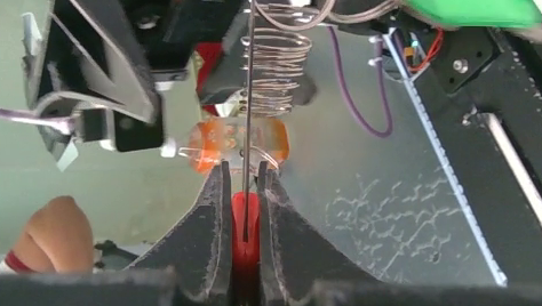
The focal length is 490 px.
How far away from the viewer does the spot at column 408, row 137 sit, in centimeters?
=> around 56.2 cm
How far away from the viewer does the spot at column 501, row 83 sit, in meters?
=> around 0.452 m
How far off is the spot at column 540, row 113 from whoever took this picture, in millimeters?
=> around 420 mm
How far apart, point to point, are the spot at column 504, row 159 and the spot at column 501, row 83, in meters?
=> around 0.068 m
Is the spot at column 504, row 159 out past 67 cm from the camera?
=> no
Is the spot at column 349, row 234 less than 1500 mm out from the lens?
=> yes
